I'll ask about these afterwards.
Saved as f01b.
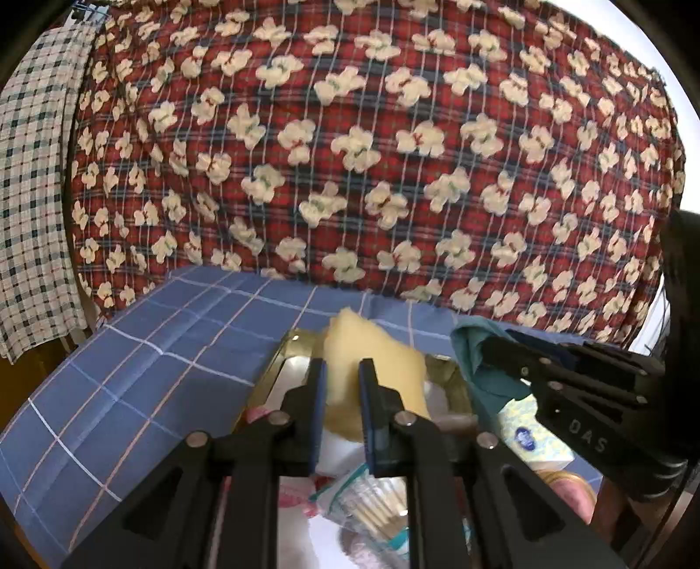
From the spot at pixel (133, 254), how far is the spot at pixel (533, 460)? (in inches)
Approximately 32.1 inches.
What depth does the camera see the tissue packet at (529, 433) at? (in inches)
7.1 inches.
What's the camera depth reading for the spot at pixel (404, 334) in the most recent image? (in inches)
It's 15.8 inches away.
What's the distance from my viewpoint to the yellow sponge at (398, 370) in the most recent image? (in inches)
5.3 inches from the camera.
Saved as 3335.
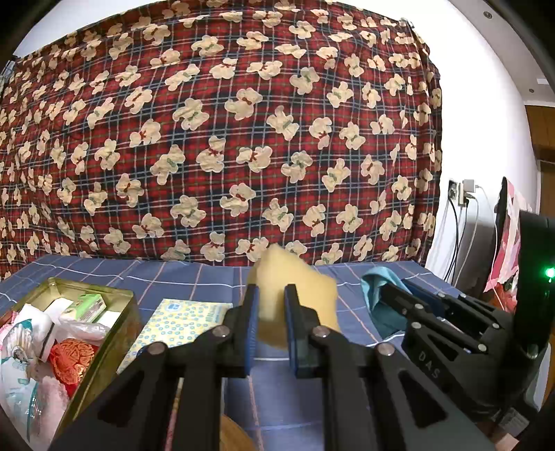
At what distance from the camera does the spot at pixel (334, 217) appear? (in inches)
I'd estimate 19.7 inches.
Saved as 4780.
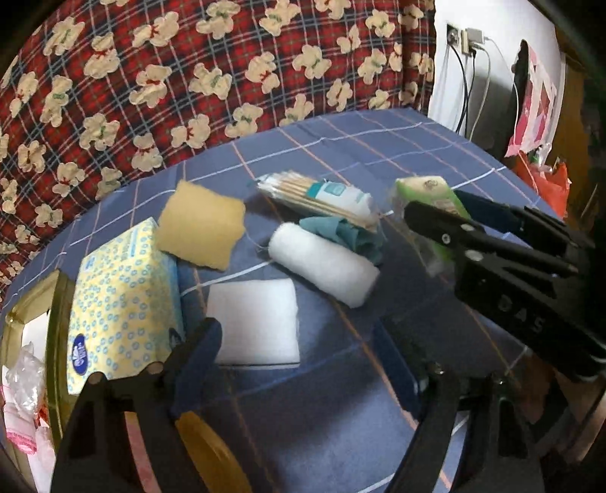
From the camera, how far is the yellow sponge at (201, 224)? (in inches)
Approximately 6.1 inches.
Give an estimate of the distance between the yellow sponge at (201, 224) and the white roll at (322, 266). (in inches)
Around 3.6 inches.
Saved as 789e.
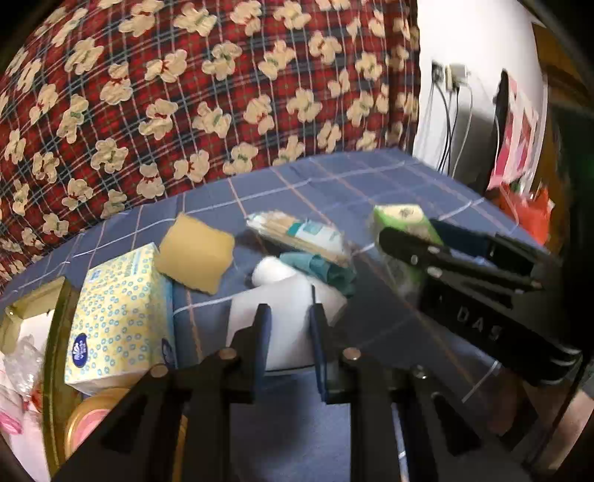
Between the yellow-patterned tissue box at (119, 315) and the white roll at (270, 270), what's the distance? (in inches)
About 4.9 inches apart.
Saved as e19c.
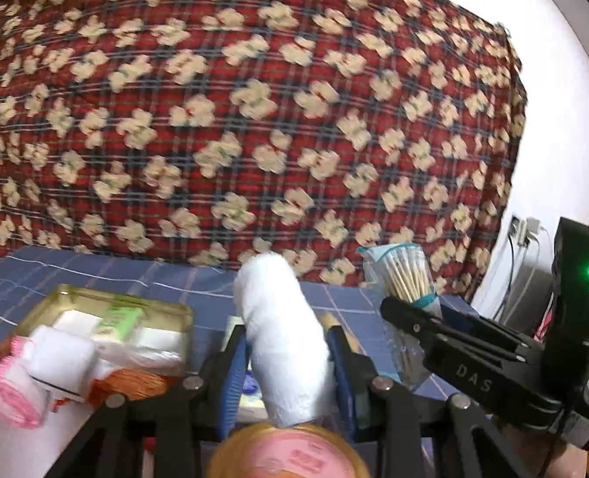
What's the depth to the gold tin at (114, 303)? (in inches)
That's 10.2 inches.
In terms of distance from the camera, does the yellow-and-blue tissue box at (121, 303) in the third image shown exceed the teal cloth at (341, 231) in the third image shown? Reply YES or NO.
NO
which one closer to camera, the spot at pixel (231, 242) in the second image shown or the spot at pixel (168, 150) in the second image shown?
Going with the spot at pixel (168, 150) in the second image shown.
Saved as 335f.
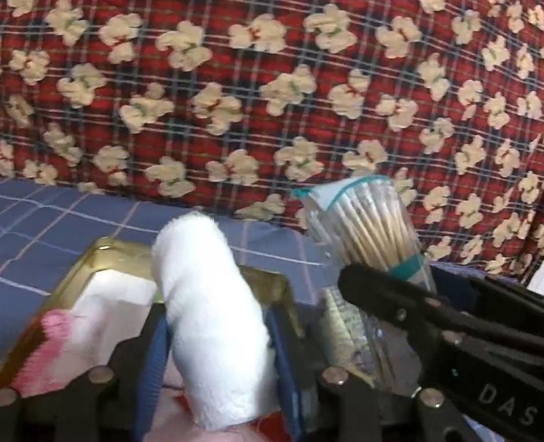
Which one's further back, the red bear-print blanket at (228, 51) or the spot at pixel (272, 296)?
It's the red bear-print blanket at (228, 51).
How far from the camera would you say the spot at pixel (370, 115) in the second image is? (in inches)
17.3 inches.
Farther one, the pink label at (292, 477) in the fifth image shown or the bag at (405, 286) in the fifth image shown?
Looks like the bag.
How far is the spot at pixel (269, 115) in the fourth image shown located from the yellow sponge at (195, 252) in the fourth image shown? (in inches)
Around 13.0 inches, point to point.
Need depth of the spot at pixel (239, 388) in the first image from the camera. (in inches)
Looks like 10.2 inches.
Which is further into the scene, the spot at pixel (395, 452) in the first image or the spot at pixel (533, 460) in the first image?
I'd go with the spot at pixel (533, 460) in the first image.
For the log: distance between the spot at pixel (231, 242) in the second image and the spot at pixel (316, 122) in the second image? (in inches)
~13.2 inches
